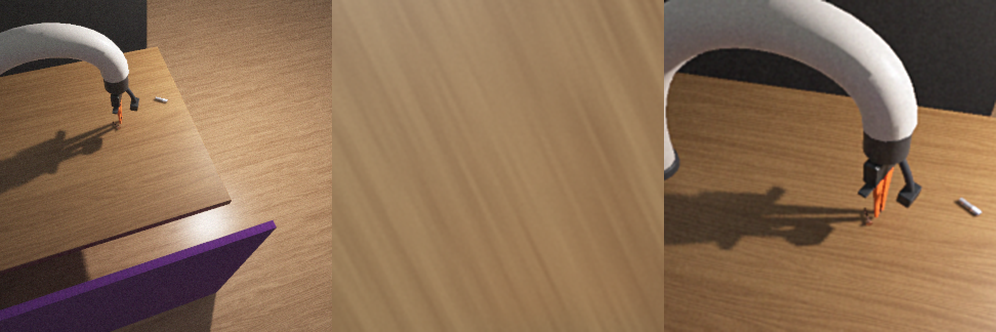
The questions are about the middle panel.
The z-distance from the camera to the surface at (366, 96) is 9.5 centimeters.
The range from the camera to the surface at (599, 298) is 9.4 centimeters.
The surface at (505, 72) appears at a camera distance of 9.0 centimeters.
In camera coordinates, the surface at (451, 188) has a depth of 9.5 centimeters.
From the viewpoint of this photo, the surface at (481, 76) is 9.1 centimeters away.
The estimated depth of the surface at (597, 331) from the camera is 9.5 centimeters.
